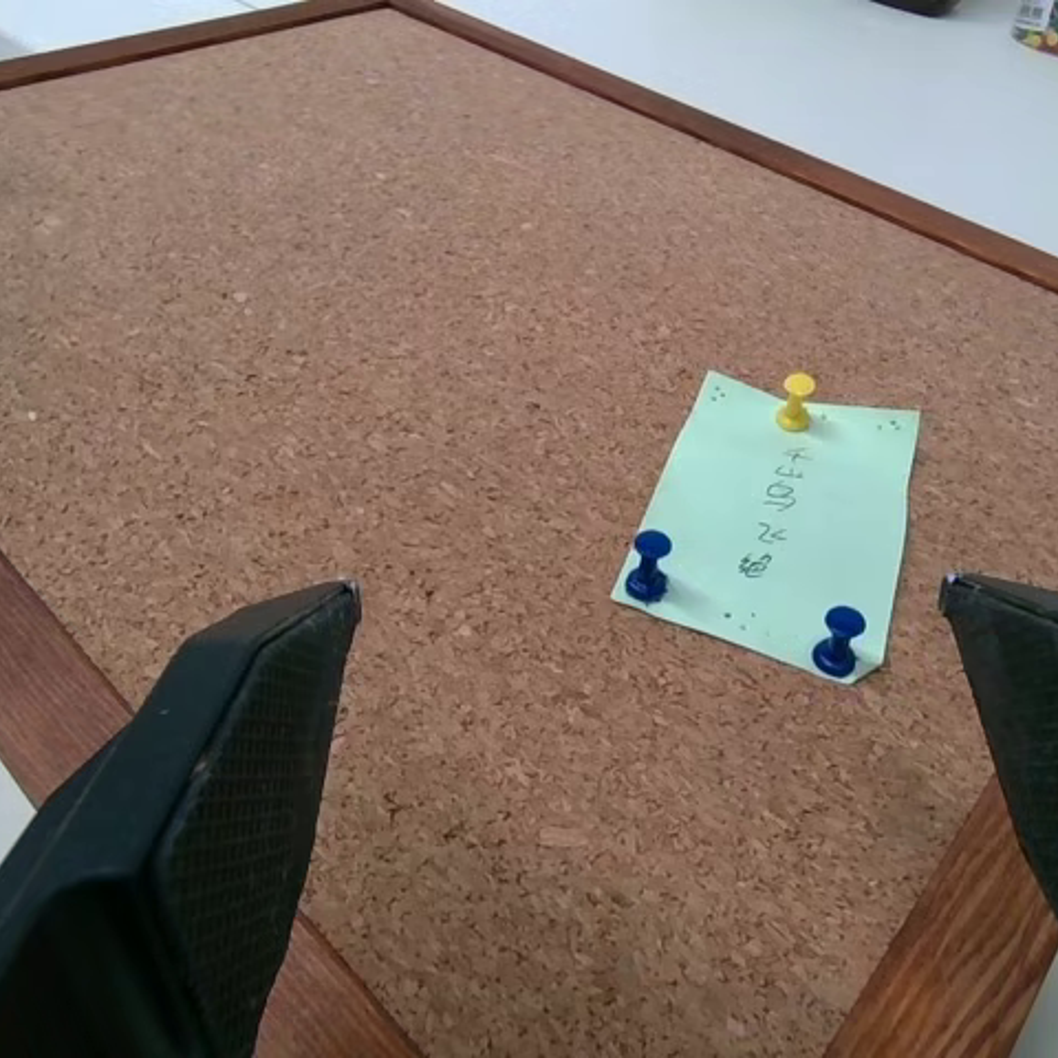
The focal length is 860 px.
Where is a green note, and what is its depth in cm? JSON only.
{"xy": [776, 532], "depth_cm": 19.1}
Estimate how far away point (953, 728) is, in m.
0.16
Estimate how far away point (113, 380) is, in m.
0.21
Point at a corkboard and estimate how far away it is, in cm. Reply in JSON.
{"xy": [314, 333], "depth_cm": 23.1}
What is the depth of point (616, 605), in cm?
17.7
